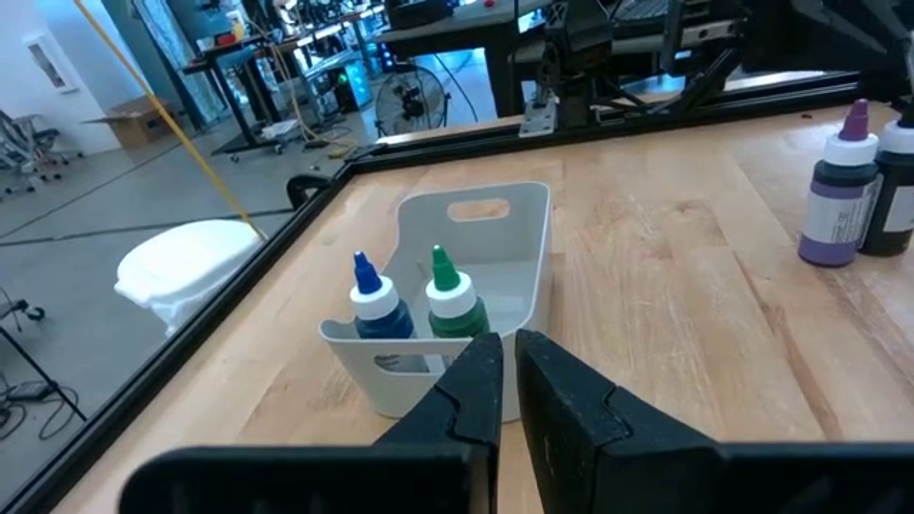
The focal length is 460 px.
Sideways direction for the blue-tipped bottle @ [382, 311] to reach alignment with the gripper, in image terms: right.
As seen in the photo, from the green-tipped bottle @ [459, 319] the gripper is off to the right.
